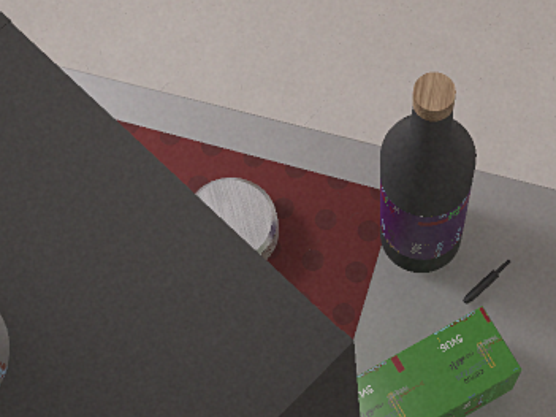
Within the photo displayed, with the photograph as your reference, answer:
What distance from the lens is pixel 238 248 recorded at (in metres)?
0.591

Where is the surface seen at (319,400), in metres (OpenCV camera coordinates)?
(0.020, 0.095, 0.607)

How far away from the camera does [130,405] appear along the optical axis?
56.8cm

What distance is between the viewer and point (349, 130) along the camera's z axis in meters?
2.148

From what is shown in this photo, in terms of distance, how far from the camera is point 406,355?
101.9cm

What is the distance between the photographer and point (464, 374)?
100.9 centimetres

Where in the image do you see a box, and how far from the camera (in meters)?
(434, 384), 1.008 meters

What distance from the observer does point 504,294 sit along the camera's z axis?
1.112m

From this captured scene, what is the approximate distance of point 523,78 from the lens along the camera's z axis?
2158mm

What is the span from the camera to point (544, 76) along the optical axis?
2156mm

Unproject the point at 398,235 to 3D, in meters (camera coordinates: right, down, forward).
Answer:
(0.103, 0.023, 1.051)

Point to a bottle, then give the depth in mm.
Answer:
(426,179), 935 mm
